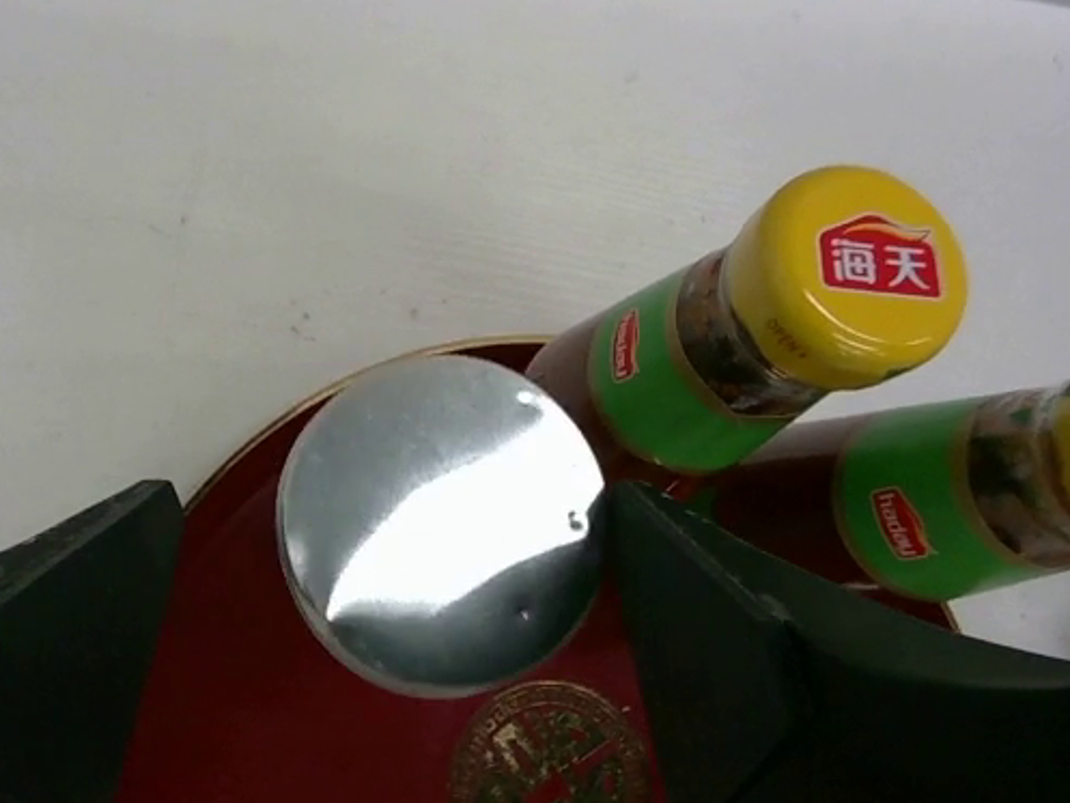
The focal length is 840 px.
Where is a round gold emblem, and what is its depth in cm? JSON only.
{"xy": [550, 763], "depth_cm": 27.9}
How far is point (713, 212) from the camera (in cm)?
34.4
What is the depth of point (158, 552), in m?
0.142
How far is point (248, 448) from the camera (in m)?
0.265
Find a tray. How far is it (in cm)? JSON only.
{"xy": [287, 784], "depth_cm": 26.7}
